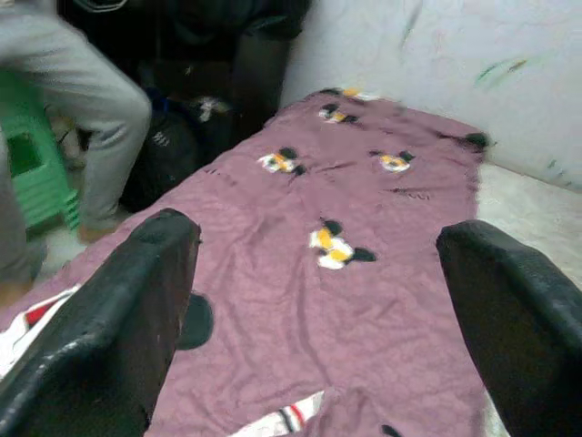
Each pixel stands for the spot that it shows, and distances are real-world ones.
Input: Calculate the distance from the spot at (430, 221) to the spot at (429, 401).
Output: 0.433 m.
Input: Between the spot at (368, 233) and the spot at (429, 401), what's closest to the camera?
Output: The spot at (429, 401).
Input: What depth would a depth sensor at the camera report for the spot at (416, 308)?
Output: 0.579 m.
Input: Which is farther away in this picture, the spot at (506, 260) or the spot at (122, 124)?
Output: The spot at (122, 124).
Input: How far is the spot at (516, 23) from where the picture was taken?
Output: 1.082 m.
Input: Report the depth value at the spot at (430, 221).
Output: 0.799 m.
